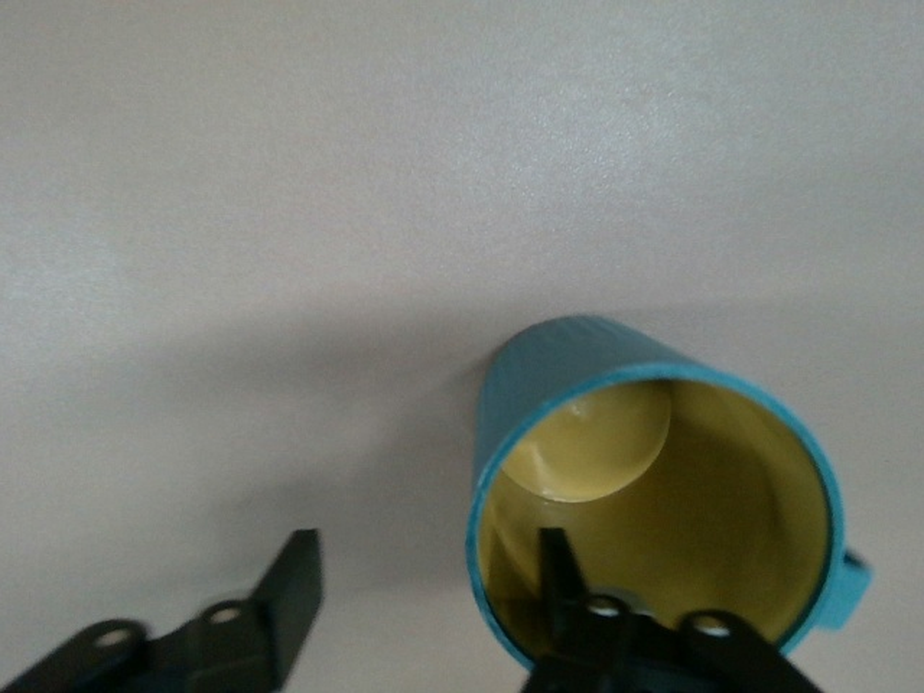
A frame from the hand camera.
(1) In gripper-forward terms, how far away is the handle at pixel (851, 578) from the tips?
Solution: 1.1 inches.
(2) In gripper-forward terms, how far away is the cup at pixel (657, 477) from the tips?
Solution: 1.3 inches.
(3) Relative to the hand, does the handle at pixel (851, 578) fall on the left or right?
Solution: Right.
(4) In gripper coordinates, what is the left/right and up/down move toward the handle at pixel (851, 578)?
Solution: Right by 5.8 inches, then down by 1.0 inches.
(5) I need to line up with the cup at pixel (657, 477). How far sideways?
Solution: Right by 3.1 inches.
